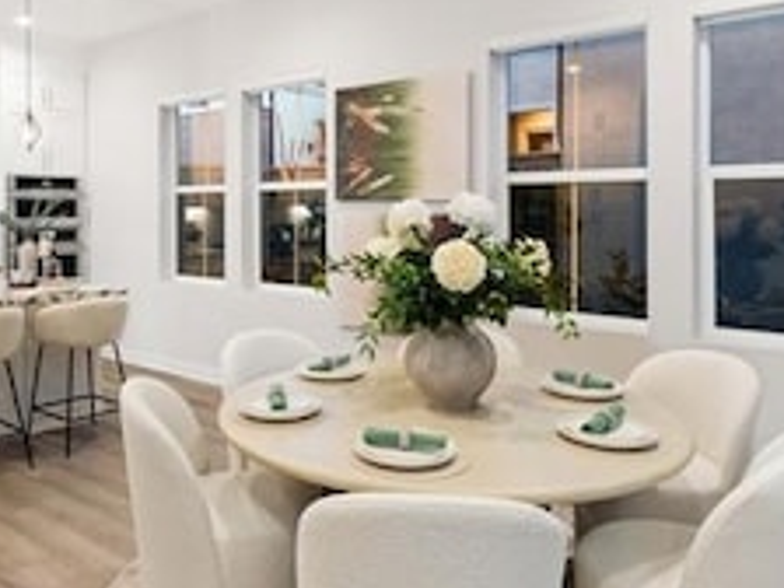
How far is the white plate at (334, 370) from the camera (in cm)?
295.9
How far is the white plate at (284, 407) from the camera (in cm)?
241.2
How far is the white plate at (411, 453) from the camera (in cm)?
197.7
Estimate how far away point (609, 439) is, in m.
2.131
